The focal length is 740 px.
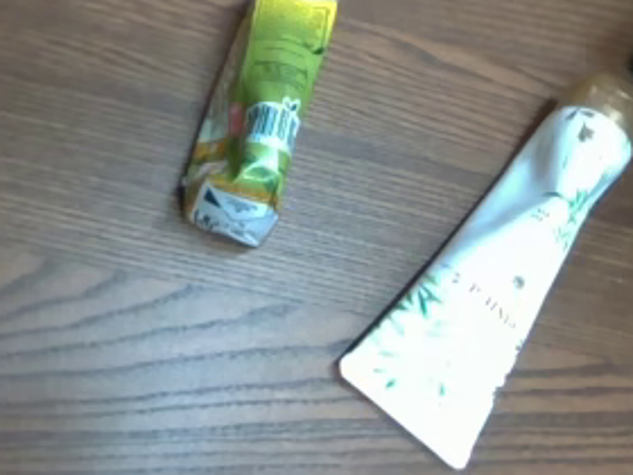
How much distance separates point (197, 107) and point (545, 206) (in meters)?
0.19

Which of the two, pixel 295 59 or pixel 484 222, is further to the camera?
pixel 484 222

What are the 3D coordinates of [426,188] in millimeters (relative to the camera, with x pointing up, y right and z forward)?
(26, 58, 392)

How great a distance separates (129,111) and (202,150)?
0.140 ft

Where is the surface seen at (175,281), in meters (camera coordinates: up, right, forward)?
(-0.020, -0.066, 0.342)

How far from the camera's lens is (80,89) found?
35.0 centimetres

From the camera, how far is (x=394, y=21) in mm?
412

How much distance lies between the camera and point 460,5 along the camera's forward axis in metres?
0.43

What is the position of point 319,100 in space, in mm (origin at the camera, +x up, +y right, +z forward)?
(73, 2, 385)

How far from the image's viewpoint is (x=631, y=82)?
1.485 ft

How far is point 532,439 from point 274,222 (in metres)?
0.17

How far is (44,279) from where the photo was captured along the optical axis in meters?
0.33

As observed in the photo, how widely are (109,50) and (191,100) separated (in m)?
0.05

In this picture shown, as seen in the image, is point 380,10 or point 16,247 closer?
point 16,247

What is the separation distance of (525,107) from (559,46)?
0.05m

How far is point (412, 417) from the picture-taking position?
1.166 ft

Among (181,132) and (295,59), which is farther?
(181,132)

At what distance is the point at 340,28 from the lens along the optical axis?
1.312 ft

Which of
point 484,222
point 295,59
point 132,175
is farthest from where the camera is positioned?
point 484,222

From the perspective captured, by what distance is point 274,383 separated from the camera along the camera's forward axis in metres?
0.34

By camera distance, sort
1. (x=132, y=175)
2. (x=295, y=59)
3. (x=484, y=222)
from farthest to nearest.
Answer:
(x=484, y=222)
(x=132, y=175)
(x=295, y=59)

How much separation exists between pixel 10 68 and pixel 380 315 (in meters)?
0.22

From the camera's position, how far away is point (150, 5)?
37.1cm
